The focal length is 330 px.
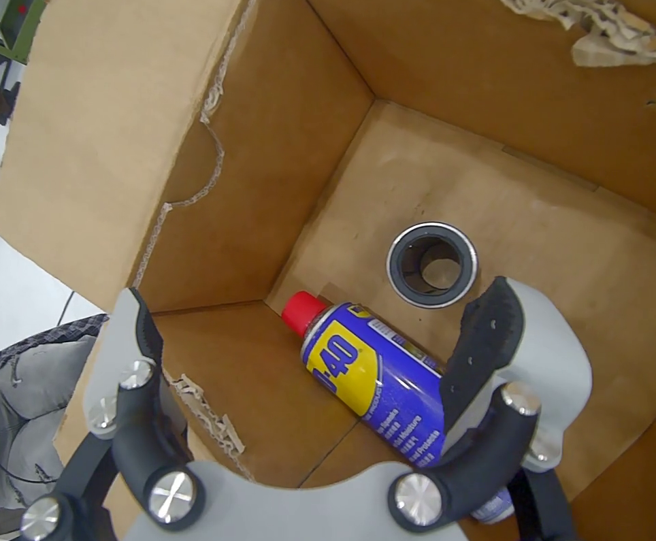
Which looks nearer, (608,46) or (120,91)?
(608,46)

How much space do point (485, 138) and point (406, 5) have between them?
130 millimetres

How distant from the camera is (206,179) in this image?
0.635 ft

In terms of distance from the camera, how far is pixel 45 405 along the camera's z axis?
669 millimetres

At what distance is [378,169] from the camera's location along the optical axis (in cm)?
27.7

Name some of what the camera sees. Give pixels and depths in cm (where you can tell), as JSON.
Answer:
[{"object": "blue-and-yellow spray can", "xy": [375, 382], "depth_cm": 21.0}, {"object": "metal ring", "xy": [431, 264]}]

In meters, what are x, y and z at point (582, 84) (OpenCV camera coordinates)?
(0.100, -0.073, 0.124)

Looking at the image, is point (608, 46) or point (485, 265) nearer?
point (608, 46)

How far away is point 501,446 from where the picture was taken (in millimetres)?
62

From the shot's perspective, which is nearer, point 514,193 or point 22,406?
point 514,193

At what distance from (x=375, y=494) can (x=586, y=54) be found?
142 mm

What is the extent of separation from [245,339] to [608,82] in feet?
0.821

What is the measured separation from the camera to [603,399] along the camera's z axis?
20.3 centimetres

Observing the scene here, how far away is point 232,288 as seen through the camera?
0.899 feet

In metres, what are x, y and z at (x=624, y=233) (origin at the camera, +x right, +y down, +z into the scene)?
(0.187, -0.024, 0.201)

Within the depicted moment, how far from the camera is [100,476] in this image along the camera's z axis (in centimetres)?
7.1

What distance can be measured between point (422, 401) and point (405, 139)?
199mm

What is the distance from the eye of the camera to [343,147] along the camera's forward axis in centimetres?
28.3
